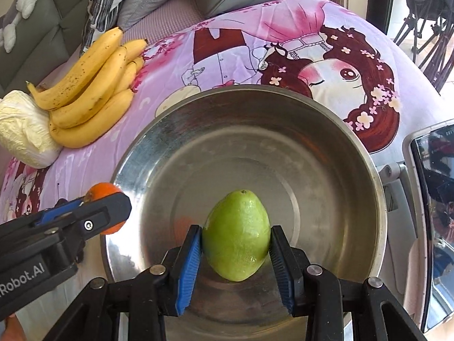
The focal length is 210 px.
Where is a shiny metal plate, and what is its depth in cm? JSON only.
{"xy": [271, 142], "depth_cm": 18.8}
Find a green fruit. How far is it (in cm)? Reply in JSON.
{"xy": [235, 237], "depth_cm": 10.0}
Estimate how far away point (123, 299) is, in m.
0.061
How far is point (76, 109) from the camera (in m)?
0.229
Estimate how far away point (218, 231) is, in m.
0.103
